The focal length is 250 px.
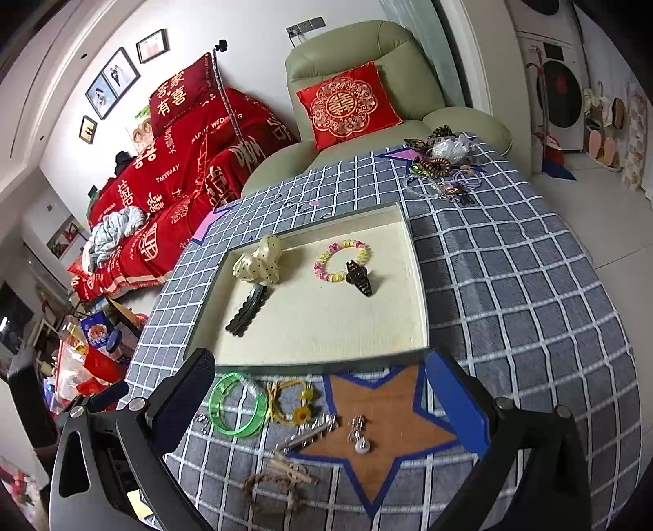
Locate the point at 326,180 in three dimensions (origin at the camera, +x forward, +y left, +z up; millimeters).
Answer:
(510, -14, 212)

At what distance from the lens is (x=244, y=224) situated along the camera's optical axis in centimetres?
53.2

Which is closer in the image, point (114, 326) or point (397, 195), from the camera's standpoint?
point (397, 195)

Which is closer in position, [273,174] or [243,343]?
[243,343]

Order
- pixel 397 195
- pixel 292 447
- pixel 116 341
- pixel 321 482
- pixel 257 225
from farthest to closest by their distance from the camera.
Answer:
pixel 116 341, pixel 257 225, pixel 397 195, pixel 292 447, pixel 321 482

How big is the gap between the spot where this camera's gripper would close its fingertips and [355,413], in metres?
0.112

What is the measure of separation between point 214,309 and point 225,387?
5.00 inches

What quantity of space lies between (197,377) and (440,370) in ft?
0.323

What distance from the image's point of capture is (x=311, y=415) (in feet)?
0.698

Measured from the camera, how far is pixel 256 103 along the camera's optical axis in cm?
139.3

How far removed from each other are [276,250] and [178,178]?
172.5 centimetres

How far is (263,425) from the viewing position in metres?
0.221

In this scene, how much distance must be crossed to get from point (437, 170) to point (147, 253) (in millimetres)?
1672

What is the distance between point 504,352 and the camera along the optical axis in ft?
0.568

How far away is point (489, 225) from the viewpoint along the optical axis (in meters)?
0.264

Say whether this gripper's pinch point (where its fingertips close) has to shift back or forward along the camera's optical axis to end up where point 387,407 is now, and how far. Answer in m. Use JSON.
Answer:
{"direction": "forward", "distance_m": 0.062}

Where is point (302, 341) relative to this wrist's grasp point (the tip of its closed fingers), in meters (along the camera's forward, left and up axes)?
(0.141, 0.020, -0.032)

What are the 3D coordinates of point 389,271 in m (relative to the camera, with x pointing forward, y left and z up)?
(0.285, -0.082, 0.010)

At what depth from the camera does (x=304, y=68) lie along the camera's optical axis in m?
0.978

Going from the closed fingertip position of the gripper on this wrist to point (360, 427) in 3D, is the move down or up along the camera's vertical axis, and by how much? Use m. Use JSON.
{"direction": "down", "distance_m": 0.091}

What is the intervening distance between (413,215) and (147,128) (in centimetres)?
222.4

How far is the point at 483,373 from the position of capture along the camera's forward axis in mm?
172

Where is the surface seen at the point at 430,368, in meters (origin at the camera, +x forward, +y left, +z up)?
(0.099, -0.049, -0.040)

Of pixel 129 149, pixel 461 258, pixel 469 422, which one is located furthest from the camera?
pixel 129 149

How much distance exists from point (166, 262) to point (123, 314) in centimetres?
78.5

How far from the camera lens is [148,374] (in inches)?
13.45

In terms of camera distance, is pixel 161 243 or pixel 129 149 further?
pixel 129 149
